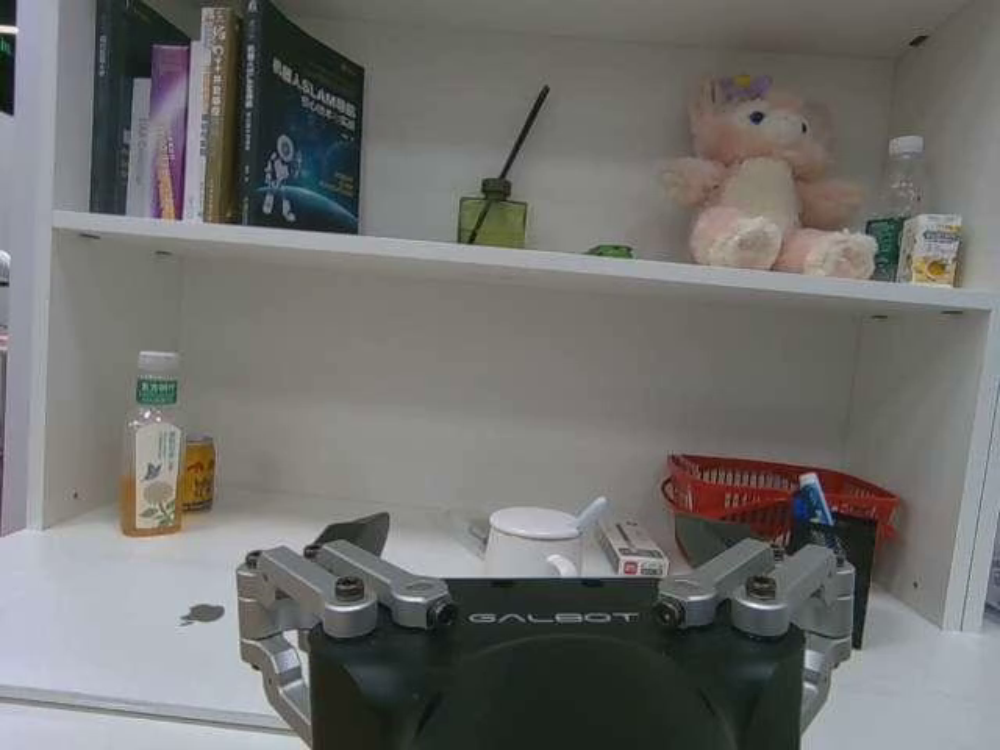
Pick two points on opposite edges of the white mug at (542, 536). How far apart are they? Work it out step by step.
True size: about 8.4 cm
Edges: (488, 536), (586, 536)
Size in pixels = 586 - 488 = 98 px
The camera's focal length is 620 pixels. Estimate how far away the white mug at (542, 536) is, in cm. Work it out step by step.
Distance from the camera = focal length * true size / size in pixels = 620 * 8.4 / 98 = 53.1 cm
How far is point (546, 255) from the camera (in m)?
0.551
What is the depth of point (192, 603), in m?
0.499
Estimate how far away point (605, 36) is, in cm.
79.7
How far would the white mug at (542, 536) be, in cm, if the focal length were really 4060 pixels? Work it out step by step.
Distance from the camera = focal length * true size / size in pixels = 4060 * 8.4 / 98 = 348.0 cm
